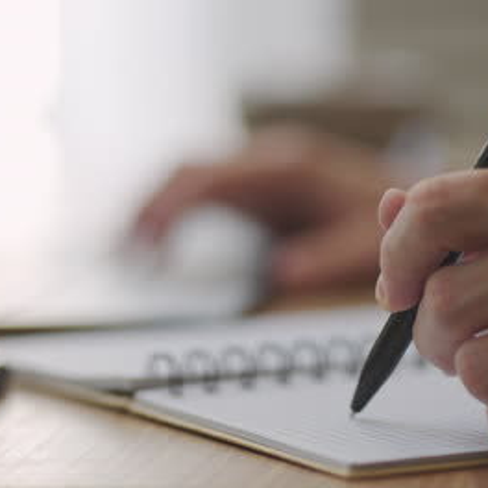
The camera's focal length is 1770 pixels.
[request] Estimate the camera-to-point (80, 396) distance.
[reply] 524 mm
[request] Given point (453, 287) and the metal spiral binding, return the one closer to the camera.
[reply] Point (453, 287)
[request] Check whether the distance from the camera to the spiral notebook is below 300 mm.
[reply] No
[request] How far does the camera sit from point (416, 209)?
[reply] 440 mm
